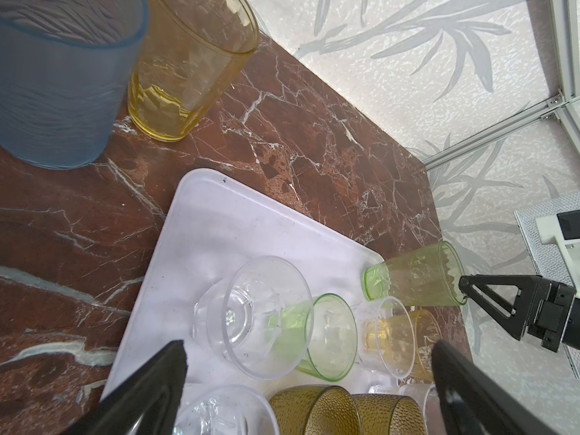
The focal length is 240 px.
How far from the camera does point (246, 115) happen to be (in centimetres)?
36.2

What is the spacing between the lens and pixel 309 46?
50.8 cm

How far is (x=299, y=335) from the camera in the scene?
0.728 ft

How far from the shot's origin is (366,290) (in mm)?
402

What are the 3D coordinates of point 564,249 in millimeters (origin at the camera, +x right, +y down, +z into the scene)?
(314, 34, 252)

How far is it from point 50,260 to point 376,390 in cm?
40.0

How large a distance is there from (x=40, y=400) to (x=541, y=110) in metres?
1.042

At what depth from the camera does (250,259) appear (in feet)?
0.968

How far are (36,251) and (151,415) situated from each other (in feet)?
0.593

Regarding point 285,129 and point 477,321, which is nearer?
point 285,129

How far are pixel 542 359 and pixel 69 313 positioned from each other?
895mm

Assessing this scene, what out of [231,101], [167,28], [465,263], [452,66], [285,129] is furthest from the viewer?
[465,263]

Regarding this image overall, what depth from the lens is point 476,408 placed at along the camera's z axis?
6.6cm

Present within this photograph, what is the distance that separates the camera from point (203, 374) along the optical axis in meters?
0.231

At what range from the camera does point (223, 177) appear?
0.293 m

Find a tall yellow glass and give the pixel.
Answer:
(190,75)

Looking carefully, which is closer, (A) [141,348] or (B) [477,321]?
(A) [141,348]

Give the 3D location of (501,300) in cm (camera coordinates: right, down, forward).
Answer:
(28.1, 10.3, 30.0)

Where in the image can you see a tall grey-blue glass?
(46,94)
